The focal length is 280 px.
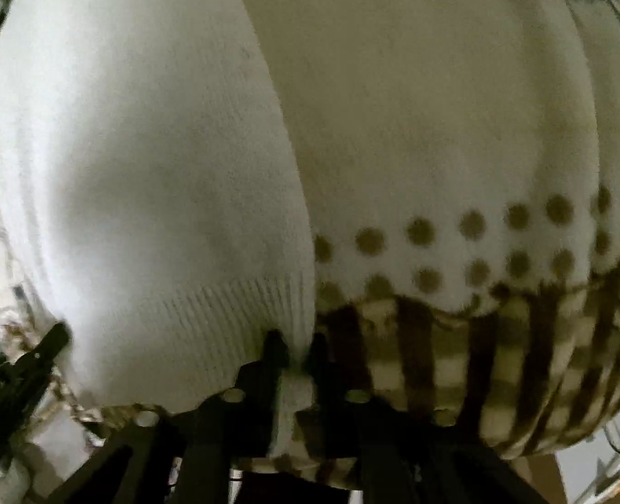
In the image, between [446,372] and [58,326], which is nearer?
[446,372]

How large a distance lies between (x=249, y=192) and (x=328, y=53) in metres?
0.060

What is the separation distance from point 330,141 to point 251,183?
0.106 ft

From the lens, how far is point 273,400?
7.8cm

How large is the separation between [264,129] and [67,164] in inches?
5.06

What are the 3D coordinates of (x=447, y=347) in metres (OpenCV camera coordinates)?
(0.056, 0.038, 0.100)

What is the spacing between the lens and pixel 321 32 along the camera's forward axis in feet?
0.264

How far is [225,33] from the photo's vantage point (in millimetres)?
86

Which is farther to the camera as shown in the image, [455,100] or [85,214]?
[85,214]

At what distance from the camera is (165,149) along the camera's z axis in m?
0.102

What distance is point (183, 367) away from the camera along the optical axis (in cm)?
12.5

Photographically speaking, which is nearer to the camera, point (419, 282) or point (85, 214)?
point (419, 282)

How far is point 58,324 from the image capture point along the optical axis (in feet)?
0.476

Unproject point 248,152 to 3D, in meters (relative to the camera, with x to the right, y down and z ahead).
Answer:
(-0.022, -0.037, 0.097)

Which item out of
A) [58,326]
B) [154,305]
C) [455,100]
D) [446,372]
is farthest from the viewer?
[58,326]

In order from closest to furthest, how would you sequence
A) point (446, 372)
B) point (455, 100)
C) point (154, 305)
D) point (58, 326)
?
point (455, 100), point (446, 372), point (154, 305), point (58, 326)

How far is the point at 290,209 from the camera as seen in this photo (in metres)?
0.100

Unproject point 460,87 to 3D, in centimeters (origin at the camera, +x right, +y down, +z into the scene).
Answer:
(5.3, -5.8, 7.6)

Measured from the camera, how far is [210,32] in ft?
0.282

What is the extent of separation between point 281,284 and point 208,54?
0.326 ft

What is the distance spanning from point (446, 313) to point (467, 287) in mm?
13

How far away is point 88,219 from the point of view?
119 mm

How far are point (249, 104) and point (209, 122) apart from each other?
1.7cm
